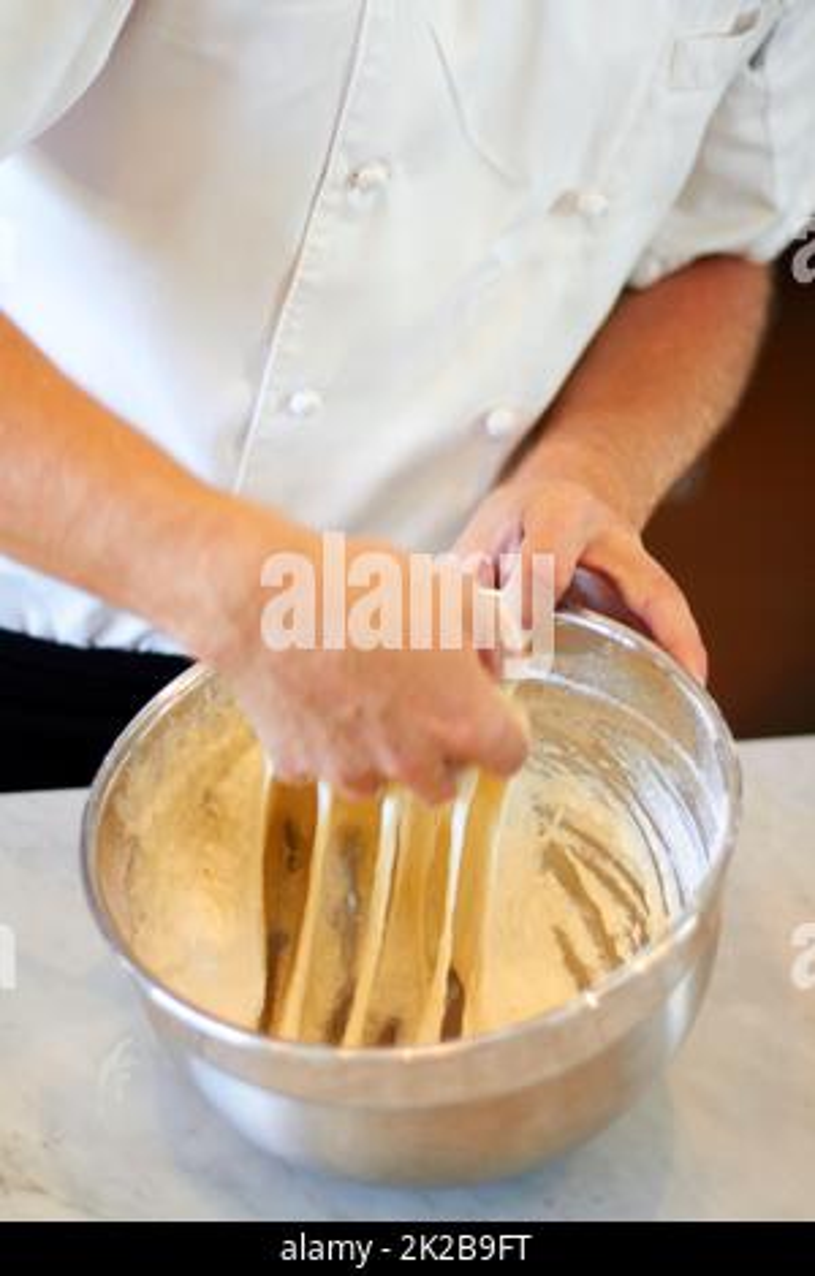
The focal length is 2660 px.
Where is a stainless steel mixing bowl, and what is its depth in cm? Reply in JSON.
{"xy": [525, 1060], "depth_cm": 133.2}
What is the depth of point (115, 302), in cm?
168.8
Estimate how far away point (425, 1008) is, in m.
1.531
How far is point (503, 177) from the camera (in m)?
1.693
